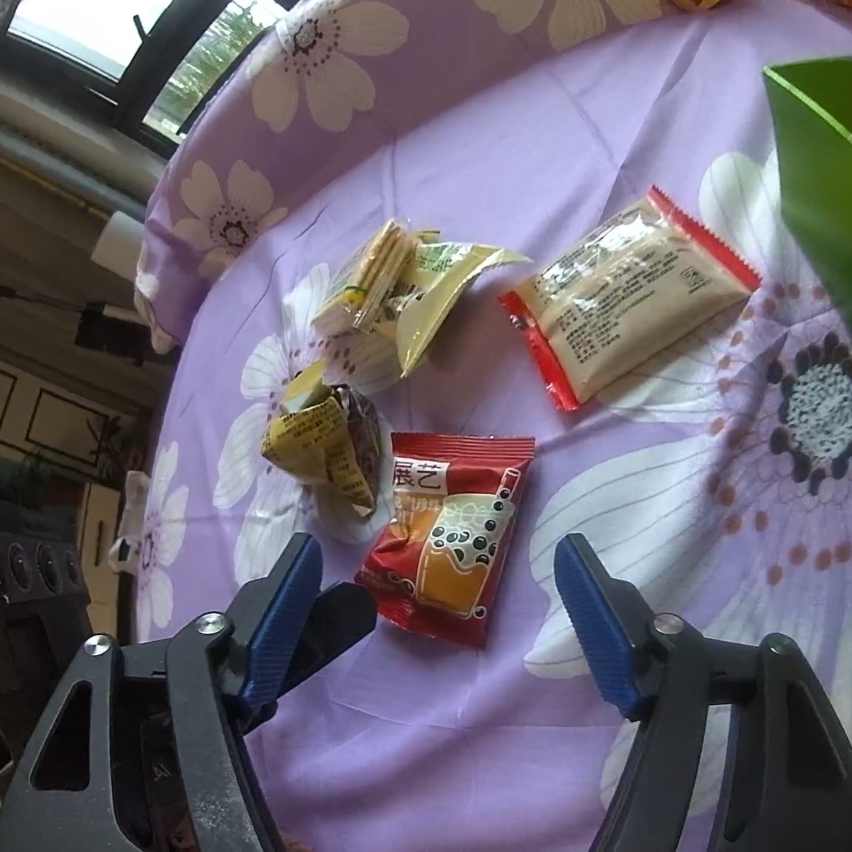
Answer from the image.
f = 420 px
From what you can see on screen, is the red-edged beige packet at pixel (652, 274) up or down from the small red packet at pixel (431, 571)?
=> up
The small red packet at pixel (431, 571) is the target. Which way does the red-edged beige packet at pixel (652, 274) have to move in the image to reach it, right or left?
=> left
